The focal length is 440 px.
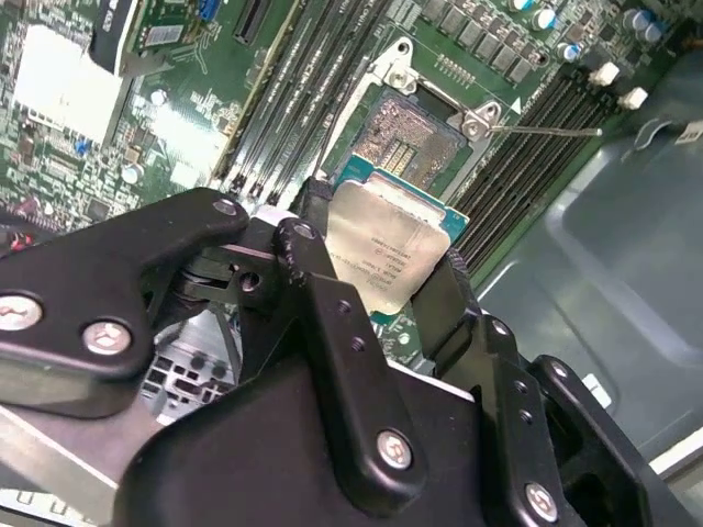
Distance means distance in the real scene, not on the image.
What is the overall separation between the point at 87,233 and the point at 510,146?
0.696ft

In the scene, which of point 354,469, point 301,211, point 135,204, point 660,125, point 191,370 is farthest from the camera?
point 191,370

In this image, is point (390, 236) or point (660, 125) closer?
point (390, 236)

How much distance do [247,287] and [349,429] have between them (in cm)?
5.3

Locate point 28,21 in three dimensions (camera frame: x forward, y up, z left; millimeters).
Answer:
(203, 113, 152)

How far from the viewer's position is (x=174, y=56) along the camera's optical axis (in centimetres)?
21.2

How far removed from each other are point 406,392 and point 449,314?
2.06 inches

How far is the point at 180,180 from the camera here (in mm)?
244

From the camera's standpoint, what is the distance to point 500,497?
68 mm

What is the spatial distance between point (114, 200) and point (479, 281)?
0.736 ft

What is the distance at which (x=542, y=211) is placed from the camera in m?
0.254

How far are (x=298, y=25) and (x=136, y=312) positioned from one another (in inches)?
7.17

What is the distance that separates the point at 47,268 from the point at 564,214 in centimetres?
24.7

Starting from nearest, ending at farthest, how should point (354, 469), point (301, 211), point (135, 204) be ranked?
point (354, 469)
point (301, 211)
point (135, 204)

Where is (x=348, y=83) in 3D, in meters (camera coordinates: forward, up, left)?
(0.218, 0.089, 0.001)

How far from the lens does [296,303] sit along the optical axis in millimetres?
92

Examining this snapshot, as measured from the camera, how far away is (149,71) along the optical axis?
184mm

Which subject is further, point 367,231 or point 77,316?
point 367,231

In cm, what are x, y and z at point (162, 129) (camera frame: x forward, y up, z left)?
(22.9, 7.0, 10.0)

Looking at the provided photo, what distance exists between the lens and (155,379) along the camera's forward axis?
297mm

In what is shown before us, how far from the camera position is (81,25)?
0.205m

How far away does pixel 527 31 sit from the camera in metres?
0.208

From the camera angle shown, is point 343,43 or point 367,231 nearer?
point 367,231
